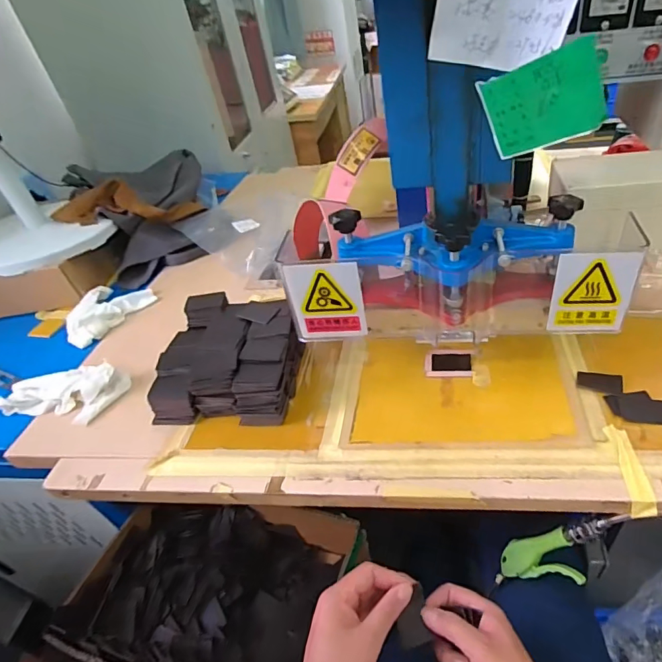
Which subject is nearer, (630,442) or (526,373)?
(630,442)

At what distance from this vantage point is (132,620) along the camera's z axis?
0.635 m

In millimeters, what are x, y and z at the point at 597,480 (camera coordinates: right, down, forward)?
(292, 163, 431)

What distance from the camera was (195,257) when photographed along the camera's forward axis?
98.0 centimetres

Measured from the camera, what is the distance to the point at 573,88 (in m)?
0.319

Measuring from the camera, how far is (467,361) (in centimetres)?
60.0

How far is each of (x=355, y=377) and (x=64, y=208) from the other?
680 millimetres

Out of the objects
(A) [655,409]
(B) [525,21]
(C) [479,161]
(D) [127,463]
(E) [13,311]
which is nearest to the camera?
(B) [525,21]

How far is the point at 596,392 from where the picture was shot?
0.512 meters

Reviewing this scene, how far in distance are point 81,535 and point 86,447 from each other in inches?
11.63

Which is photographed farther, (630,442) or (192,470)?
(192,470)

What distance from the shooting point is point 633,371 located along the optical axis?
52.3cm

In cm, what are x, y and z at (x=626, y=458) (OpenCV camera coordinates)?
(33.1, 14.3, 43.7)

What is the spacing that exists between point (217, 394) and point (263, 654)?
38.1 cm

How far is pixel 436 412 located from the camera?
0.542m

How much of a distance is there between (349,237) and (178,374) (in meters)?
0.290

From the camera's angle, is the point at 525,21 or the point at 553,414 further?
the point at 553,414

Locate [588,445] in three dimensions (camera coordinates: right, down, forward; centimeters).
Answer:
(29.8, 13.3, 46.0)

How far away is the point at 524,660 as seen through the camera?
369 mm

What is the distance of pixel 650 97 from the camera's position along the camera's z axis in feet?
1.929

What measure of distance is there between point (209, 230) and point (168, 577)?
27.08 inches

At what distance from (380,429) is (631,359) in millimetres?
355

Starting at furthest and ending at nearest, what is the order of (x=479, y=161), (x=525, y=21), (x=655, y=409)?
(x=655, y=409) → (x=479, y=161) → (x=525, y=21)
